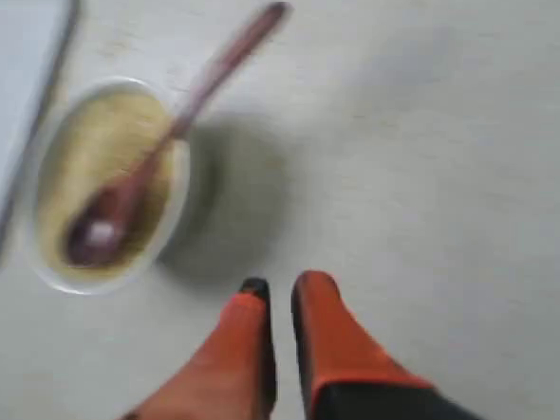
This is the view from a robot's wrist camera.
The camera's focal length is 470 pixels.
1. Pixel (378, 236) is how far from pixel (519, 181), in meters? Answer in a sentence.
A string stretched from pixel (519, 181) to pixel (378, 236) would measure 0.070 meters.
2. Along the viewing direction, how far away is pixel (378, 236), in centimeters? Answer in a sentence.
Relative to the camera, pixel (378, 236) sits at a depth of 24.2 centimeters.
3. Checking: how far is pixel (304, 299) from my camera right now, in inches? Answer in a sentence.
The distance from the camera to pixel (304, 299) is 4.2 inches.
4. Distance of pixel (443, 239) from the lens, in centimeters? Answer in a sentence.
Pixel (443, 239) has a depth from the camera of 22.7 centimeters.
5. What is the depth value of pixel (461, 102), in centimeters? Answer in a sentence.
Looking through the camera, pixel (461, 102) is about 22.4 centimeters away.
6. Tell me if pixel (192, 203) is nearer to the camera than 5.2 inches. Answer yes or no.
no
